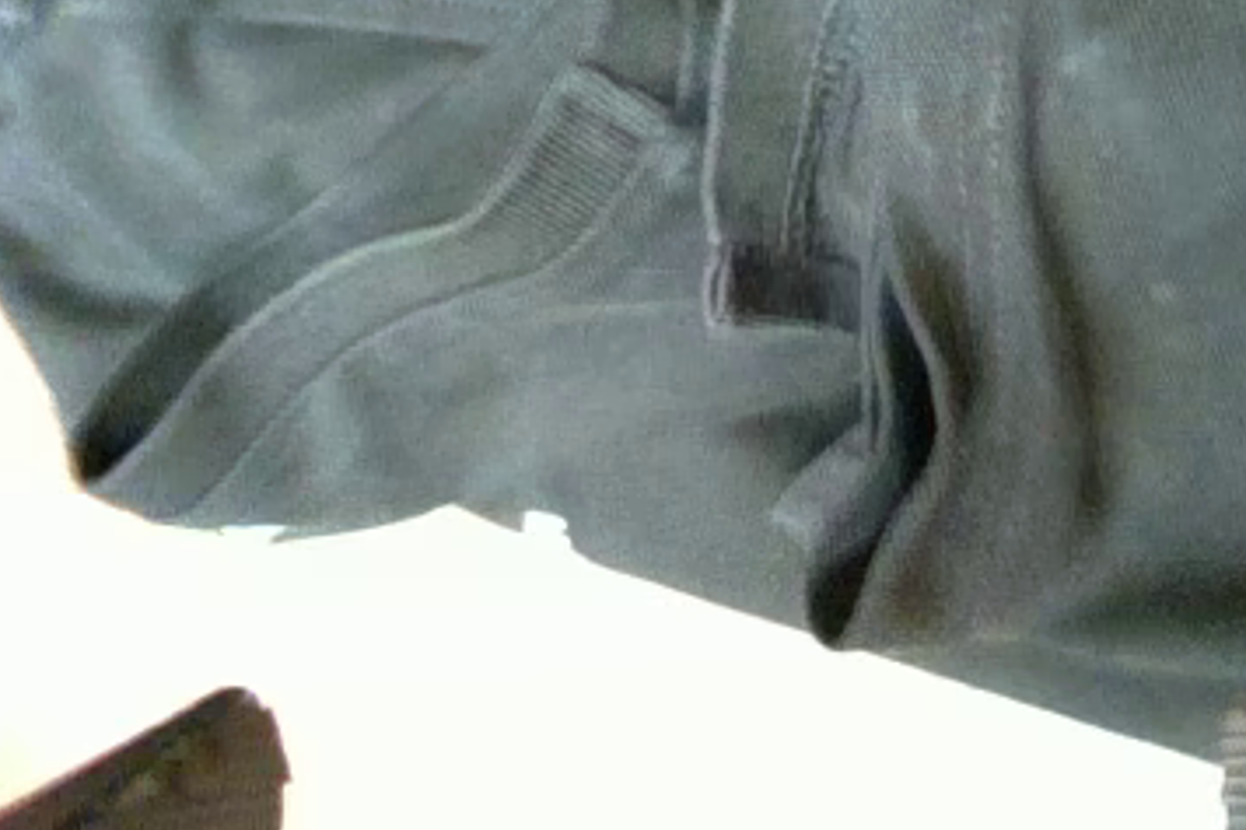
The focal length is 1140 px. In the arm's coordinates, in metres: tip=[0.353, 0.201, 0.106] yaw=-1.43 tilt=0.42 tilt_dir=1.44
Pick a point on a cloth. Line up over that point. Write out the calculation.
Cloth: at (1058, 176)
Spot straight below the gripper: (949, 449)
Gap right in the image ≈ 0.010 m
Gap up in the image ≈ 0.037 m
Image right, in the arm's axes = (cos(yaw), sin(yaw)) = (cos(-1.43), sin(-1.43)) = (0.140, -0.990)
Image up, in the arm's axes = (-sin(yaw), cos(yaw)) = (0.990, 0.140)
Move = gap right * image right + gap up * image up = 0.010 * (0.140, -0.990) + 0.037 * (0.990, 0.140) = (0.038, -0.005) m
Target = tip + move = (0.353, 0.201) + (0.038, -0.005) = (0.391, 0.196) m
Length of the move = sqrt(0.038^2 + (-0.005)^2) = 0.038 m
Lined up already (within 0.02 m)? 0.038 >= 0.02, so no
